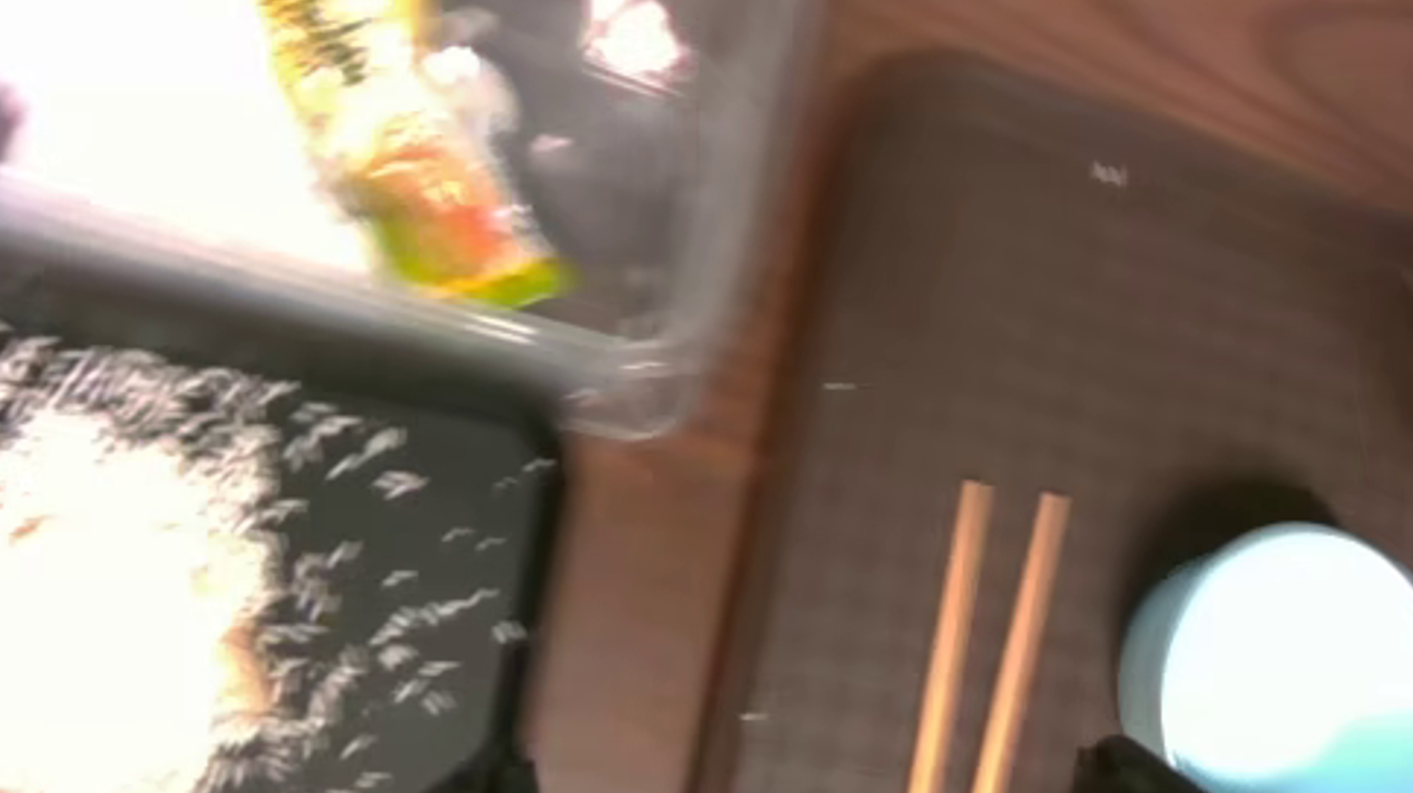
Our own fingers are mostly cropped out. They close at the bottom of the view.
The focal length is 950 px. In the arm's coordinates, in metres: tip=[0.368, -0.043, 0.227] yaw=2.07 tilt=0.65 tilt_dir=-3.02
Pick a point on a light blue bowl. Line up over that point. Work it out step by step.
Light blue bowl: at (1291, 668)
Spot straight below the gripper: (609, 646)
Gap right in the picture ≈ 0.252 m
Gap up in the picture ≈ -0.009 m
Picture right, in the arm's axes = (cos(yaw), sin(yaw)) = (cos(2.07), sin(2.07)) = (-0.479, 0.878)
Picture up, in the arm's axes = (-sin(yaw), cos(yaw)) = (-0.878, -0.479)
Move = gap right × picture right + gap up × picture up = 0.252 × (-0.479, 0.878) + (-0.009) × (-0.878, -0.479) = (-0.113, 0.226) m
New position = tip + move = (0.368, -0.043) + (-0.113, 0.226) = (0.255, 0.183) m
Distance to move = √((-0.113)² + 0.226²) = 0.253 m
Lined up before the move (within 0.02 m)? 0.253 ≥ 0.02, so no
